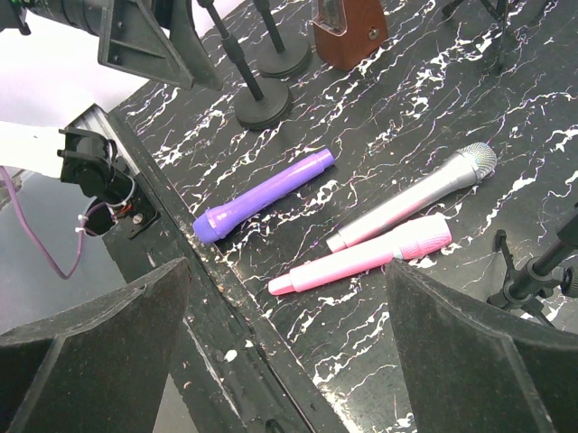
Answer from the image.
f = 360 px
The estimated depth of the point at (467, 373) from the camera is 8.1 centimeters.
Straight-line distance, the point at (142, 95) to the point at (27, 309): 49.0 centimeters.
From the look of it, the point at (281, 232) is 52.3 centimeters from the camera.
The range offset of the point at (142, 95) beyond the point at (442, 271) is 36.1 centimeters.
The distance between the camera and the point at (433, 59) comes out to 56.7 centimeters.
